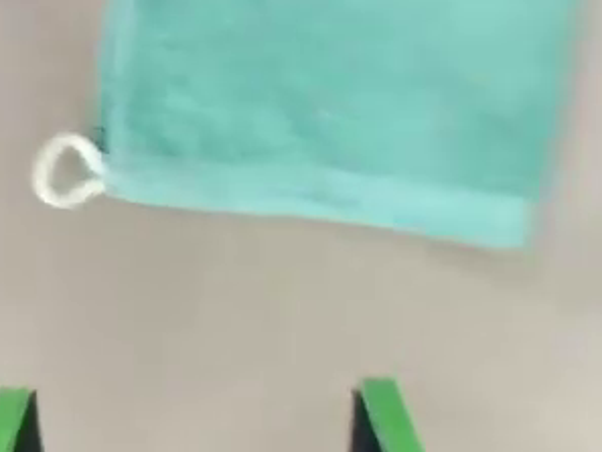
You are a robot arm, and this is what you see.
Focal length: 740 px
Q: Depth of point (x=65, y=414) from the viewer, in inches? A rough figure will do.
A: The camera is 13 in from point (x=65, y=414).
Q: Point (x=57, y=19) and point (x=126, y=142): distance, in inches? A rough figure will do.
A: Roughly 2 in in a straight line.
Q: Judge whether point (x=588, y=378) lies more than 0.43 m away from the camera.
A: no
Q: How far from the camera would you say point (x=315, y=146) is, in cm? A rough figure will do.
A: Roughly 28 cm.
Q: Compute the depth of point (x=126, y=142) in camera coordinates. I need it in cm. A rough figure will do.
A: Close to 28 cm.
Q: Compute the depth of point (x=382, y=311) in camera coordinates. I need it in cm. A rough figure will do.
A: Depth: 30 cm.
